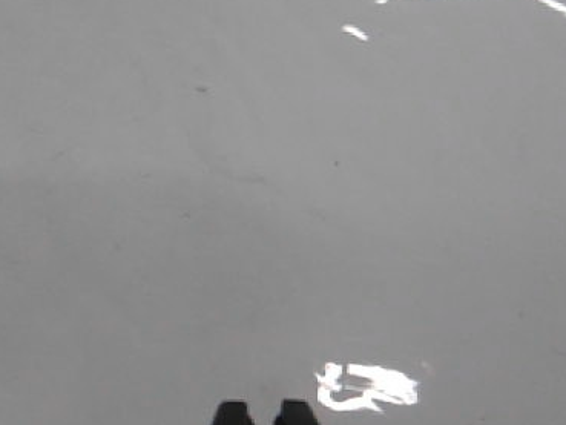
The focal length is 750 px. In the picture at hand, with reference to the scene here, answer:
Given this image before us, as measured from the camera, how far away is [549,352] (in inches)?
5.58

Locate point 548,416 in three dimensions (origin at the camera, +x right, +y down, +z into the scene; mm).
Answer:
(49, 38, 140)

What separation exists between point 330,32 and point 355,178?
2.9 cm

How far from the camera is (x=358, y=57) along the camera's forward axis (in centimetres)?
14.8

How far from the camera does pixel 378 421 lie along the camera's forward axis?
0.460ft

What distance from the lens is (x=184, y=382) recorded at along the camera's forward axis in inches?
5.52

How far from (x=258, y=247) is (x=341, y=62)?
0.129ft

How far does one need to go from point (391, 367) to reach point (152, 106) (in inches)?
2.67

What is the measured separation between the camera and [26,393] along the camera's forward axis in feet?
0.450

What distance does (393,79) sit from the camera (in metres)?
0.148

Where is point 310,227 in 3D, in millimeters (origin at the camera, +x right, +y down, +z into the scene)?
(5, 3, 145)

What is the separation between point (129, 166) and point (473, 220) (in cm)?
6.6

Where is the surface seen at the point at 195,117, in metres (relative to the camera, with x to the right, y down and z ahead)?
(-0.017, -0.018, 0.147)

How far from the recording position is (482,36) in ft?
0.491

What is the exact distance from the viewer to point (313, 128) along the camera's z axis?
0.147 m

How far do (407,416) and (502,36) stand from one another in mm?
75

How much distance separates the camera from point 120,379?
5.51 inches
